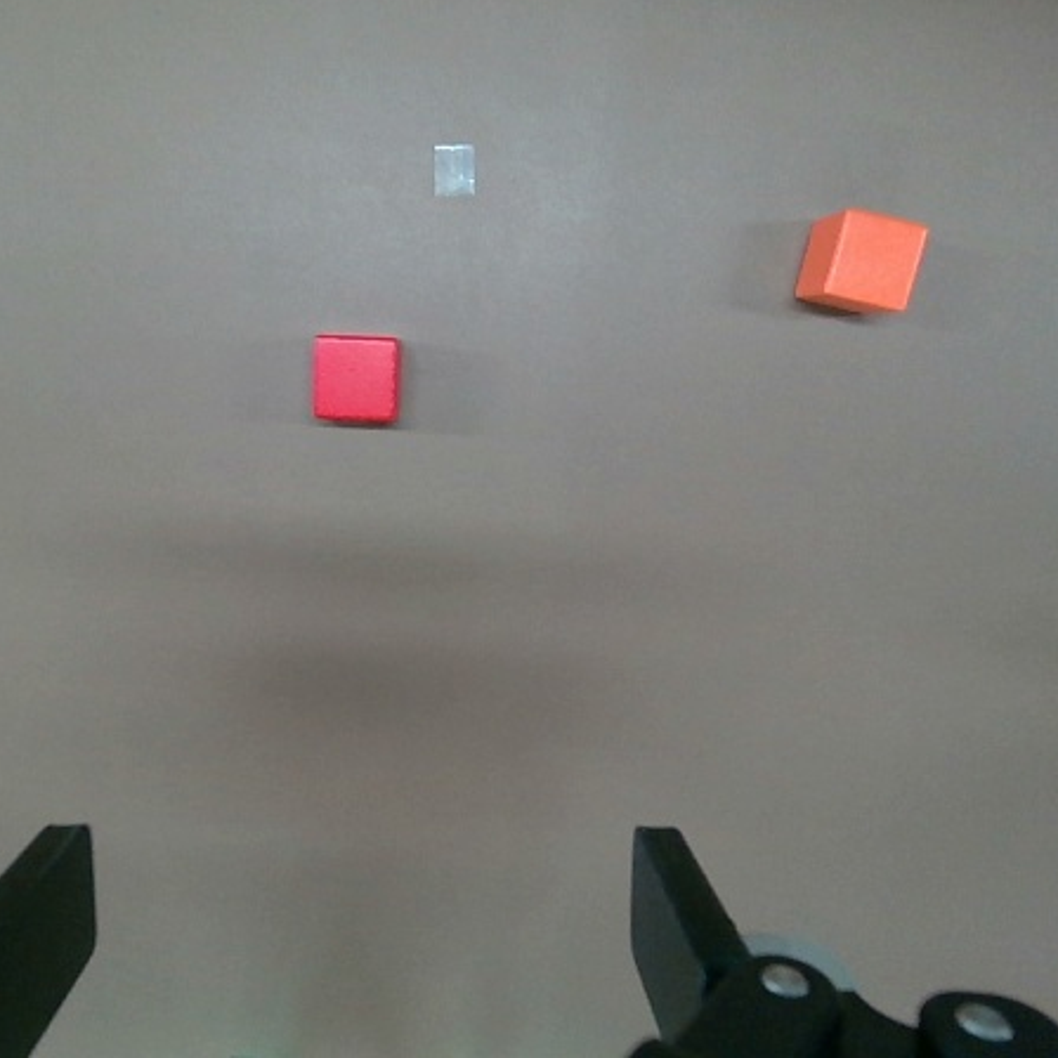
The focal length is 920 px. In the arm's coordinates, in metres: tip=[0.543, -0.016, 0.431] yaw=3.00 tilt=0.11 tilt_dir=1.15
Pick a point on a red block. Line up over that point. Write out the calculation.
Red block: at (355, 367)
Going straight down, the gripper lands at: (427, 466)
Error right in the picture ≈ -0.040 m
Error up in the picture ≈ 0.067 m
Picture right, in the arm's axes = (cos(yaw), sin(yaw)) = (cos(3.00), sin(3.00)) = (-0.990, 0.141)
Picture up, in the arm's axes = (-sin(yaw), cos(yaw)) = (-0.141, -0.990)
Move = error right * picture right + error up * picture up = -0.040 * (-0.990, 0.141) + 0.067 * (-0.141, -0.990) = (0.030, -0.072) m
Target = tip + move = (0.543, -0.016) + (0.030, -0.072) = (0.573, -0.088) m
Distance to move = sqrt(0.030^2 + (-0.072)^2) = 0.078 m
Already lined up (within 0.02 m)? 0.078 >= 0.02, so no
